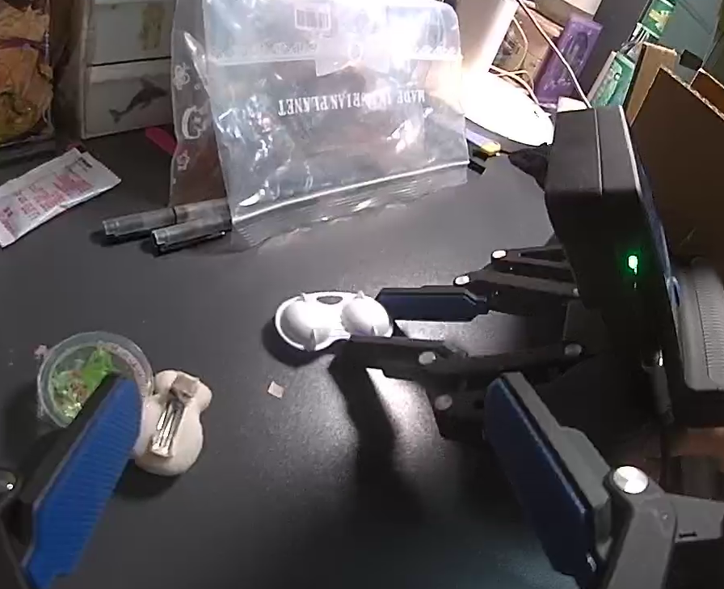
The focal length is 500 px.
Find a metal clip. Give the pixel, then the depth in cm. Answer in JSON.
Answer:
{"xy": [170, 425], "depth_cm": 17.4}

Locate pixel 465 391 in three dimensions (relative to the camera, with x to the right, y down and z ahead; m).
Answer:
(0.043, 0.040, 0.201)

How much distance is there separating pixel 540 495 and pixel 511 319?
224mm

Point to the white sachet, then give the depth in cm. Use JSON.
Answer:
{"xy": [46, 193], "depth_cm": 23.5}

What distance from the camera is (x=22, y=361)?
0.595 feet

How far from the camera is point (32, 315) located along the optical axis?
0.196 meters

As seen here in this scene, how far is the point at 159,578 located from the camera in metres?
0.153

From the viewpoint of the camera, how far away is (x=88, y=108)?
262 millimetres

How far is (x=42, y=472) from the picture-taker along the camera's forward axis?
0.072 meters

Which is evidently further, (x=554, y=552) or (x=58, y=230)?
(x=58, y=230)

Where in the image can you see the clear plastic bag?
(317, 125)

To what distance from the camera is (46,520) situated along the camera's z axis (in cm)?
6.4

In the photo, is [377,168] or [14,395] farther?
[377,168]

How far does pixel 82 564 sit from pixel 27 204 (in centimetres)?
19.2

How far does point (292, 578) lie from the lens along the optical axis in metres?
0.171

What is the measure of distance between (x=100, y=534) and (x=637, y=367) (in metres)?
0.204

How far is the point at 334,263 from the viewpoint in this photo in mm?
286

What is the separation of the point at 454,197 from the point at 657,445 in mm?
257

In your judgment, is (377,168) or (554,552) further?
(377,168)

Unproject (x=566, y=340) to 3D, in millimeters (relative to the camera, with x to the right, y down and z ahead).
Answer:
(86, 20, 196)
